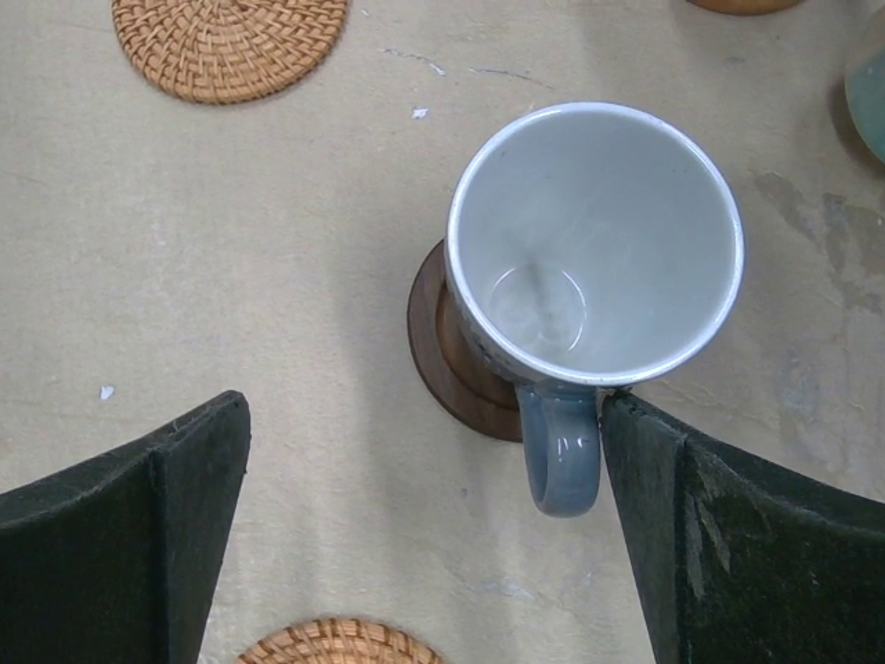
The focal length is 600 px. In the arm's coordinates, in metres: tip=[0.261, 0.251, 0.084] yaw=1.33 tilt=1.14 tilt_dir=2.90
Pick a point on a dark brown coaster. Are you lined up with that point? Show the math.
Dark brown coaster: pixel (474, 394)
Where the gripper would land if it went straight down: (429, 432)
Offset right in the picture ≈ 0.017 m
Offset up in the picture ≈ 0.012 m
Picture right, in the arm's axes = (cos(yaw), sin(yaw)) = (cos(1.33), sin(1.33)) = (0.238, 0.971)
Picture up, in the arm's axes = (-sin(yaw), cos(yaw)) = (-0.971, 0.238)
Move = offset right * picture right + offset up * picture up = 0.017 * (0.238, 0.971) + 0.012 * (-0.971, 0.238) = (-0.008, 0.019) m
Target = tip + move = (0.261, 0.251) + (-0.008, 0.019) = (0.253, 0.270) m
Length of the move = sqrt((-0.008)^2 + 0.019^2) = 0.021 m
Lined up (within 0.02 m)? 0.021 >= 0.02, so no
